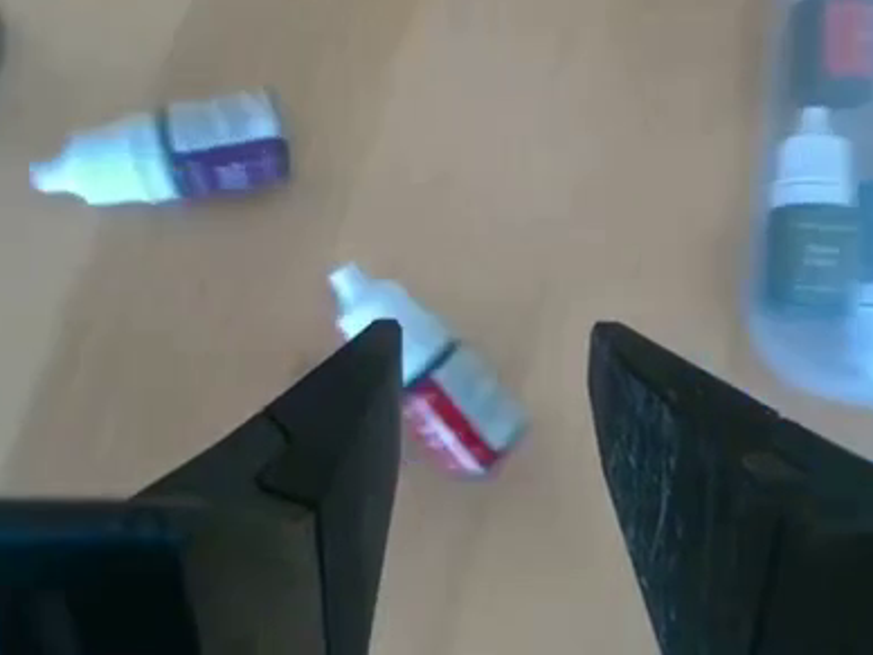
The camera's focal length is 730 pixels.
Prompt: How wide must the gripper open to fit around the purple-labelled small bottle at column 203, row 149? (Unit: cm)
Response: 1.7cm.

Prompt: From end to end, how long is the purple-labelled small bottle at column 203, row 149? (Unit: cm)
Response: 4.8cm.

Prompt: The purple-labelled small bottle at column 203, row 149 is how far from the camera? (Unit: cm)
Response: 13.7cm.

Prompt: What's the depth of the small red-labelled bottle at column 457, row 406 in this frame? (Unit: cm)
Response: 13.9cm.

